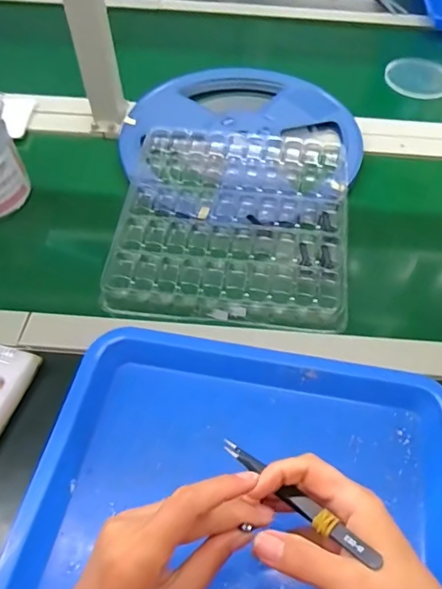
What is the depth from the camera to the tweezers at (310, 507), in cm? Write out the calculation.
Edge pixels: (224, 442), (381, 568)
Actual size parallel to the image plane ≈ 12.6 cm
Apparent size = sqrt((381 - 224)^2 + (568 - 442)^2) = 201 px
Focal length ≈ 480 px
Depth = focal length * actual size / apparent size = 480 * 12.6 / 201 = 30.1 cm
